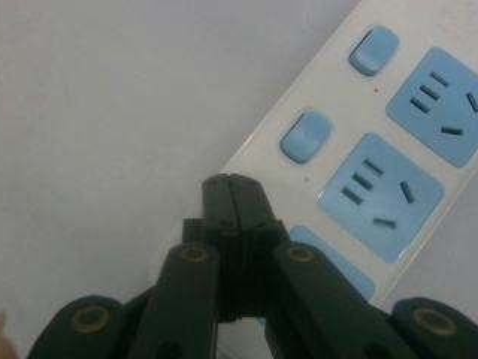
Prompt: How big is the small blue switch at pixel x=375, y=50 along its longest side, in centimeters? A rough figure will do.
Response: It's 2 cm long.

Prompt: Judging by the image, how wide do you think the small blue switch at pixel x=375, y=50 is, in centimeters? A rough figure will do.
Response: About 1 cm.

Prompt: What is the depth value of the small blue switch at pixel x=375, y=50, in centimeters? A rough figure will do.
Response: Close to 12 cm.

